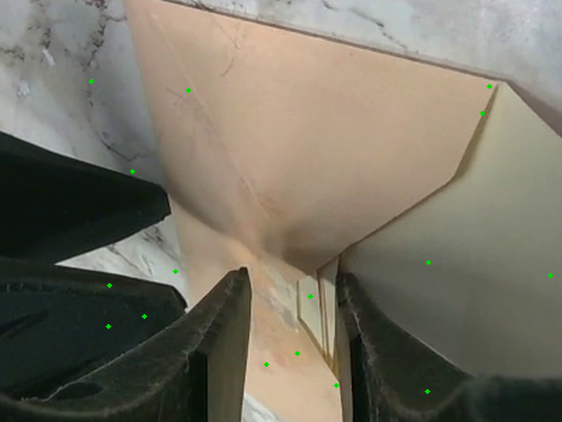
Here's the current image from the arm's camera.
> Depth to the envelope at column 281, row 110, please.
13.5cm
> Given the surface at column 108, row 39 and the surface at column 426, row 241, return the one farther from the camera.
the surface at column 108, row 39
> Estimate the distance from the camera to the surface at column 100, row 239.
19.7cm
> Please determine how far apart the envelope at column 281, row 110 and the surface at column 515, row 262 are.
6.5cm
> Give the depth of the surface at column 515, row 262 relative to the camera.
10.8cm
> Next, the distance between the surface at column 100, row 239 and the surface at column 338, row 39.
12.2cm
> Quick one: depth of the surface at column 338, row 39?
11.3cm
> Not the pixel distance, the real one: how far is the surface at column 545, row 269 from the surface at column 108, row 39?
14.6cm
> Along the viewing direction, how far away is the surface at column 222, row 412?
10.3cm
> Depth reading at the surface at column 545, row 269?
10.3cm
